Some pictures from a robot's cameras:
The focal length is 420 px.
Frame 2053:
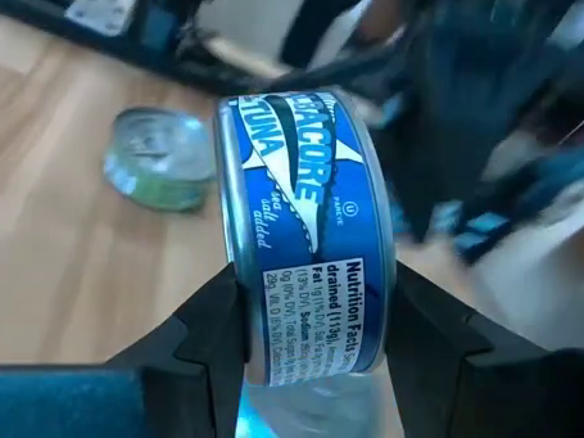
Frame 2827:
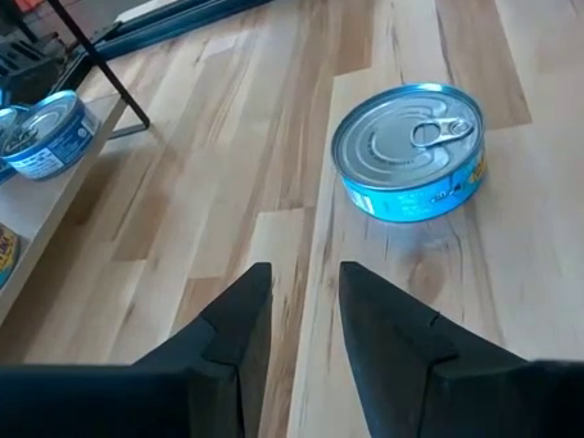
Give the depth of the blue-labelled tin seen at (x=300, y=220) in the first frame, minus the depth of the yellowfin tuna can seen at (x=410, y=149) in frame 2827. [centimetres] -14.1 centimetres
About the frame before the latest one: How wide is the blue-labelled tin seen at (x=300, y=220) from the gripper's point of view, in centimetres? roughly 3.6 centimetres
